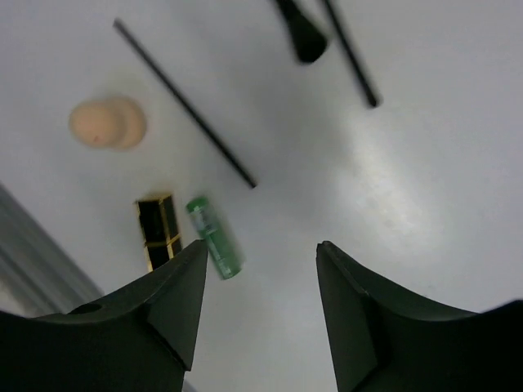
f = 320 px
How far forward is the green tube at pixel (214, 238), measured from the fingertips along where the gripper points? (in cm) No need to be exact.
Estimated 6 cm.
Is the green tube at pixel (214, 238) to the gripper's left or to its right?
The answer is left.
